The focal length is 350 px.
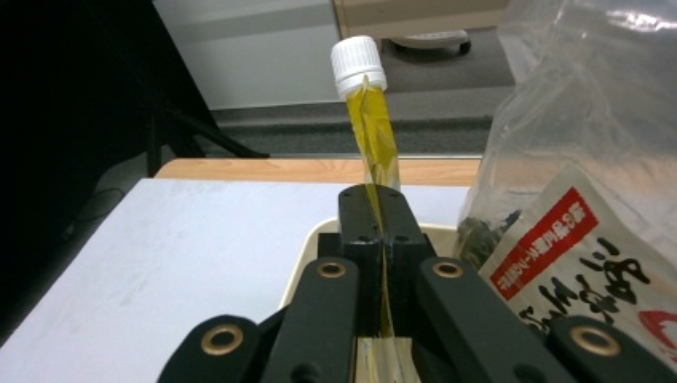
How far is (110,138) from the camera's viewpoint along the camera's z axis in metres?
1.437

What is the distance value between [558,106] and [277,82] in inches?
59.35

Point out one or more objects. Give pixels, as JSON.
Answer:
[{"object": "clear printed bag", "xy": [586, 168]}]

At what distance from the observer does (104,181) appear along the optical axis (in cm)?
152.6

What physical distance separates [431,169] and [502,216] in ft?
0.925

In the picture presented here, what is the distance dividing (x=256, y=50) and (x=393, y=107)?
0.620 meters

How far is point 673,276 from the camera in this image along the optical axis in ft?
0.289

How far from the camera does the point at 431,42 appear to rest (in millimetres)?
1632

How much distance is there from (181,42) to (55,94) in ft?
1.631

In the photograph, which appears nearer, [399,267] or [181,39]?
[399,267]

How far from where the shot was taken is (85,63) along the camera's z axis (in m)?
1.257

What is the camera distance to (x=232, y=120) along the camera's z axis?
170.0 centimetres

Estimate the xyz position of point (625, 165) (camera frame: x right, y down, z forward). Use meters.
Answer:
(0.076, -0.007, 0.090)

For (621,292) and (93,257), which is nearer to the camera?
(621,292)

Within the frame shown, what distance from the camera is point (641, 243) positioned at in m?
0.093

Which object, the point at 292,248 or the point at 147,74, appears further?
the point at 147,74

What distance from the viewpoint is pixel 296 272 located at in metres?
0.239

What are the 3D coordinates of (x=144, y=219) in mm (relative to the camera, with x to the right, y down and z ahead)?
(-253, 36, 453)
